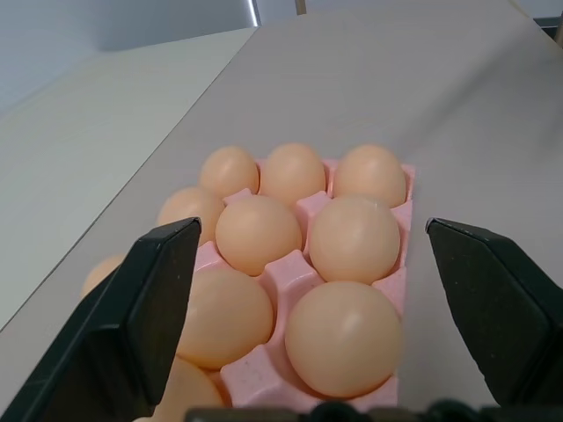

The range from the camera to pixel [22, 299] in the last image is 21.0 cm.
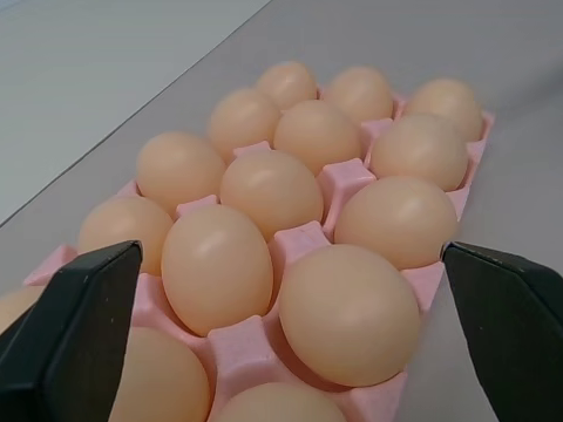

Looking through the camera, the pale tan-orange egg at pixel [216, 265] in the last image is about 14.4 cm away.
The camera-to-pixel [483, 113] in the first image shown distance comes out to 26.2 cm.
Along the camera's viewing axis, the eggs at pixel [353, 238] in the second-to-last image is 13.4 cm out.
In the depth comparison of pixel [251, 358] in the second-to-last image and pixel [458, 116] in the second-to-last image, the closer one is pixel [251, 358] in the second-to-last image.
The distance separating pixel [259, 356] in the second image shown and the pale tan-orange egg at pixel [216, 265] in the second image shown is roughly 3.1 cm.
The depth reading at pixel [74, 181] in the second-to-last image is 31.8 cm.
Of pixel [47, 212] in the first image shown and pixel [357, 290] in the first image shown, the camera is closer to pixel [357, 290] in the first image shown.
